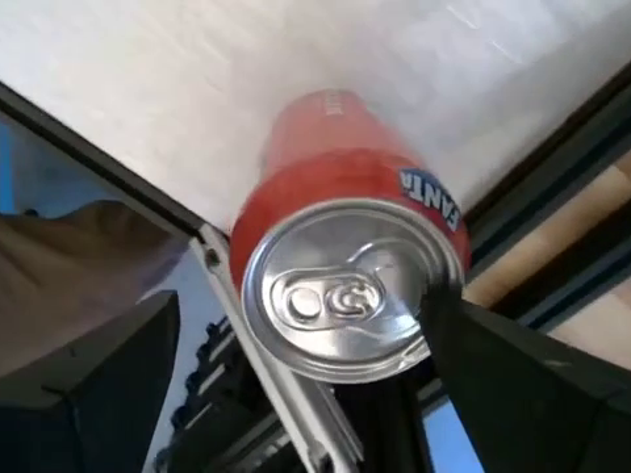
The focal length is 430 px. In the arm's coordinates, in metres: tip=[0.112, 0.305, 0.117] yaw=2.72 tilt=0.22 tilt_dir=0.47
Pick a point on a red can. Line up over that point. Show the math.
Red can: at (352, 263)
Where the gripper would land: (317, 308)
Gap right in the picture: about 0.008 m
Gap up in the picture: about 0.014 m
Picture right, in the arm's axes = (cos(yaw), sin(yaw)) = (cos(2.72), sin(2.72)) = (-0.912, 0.409)
Picture up, in the arm's axes = (-sin(yaw), cos(yaw)) = (-0.409, -0.912)
Move = gap right * picture right + gap up * picture up = 0.008 * (-0.912, 0.409) + 0.014 * (-0.409, -0.912) = (-0.013, -0.009) m
Target = tip + move = (0.112, 0.305) + (-0.013, -0.009) = (0.099, 0.296) m
Distance to move = sqrt((-0.013)^2 + (-0.009)^2) = 0.016 m
Already lined up (within 0.02 m)? 0.016 < 0.02, so yes
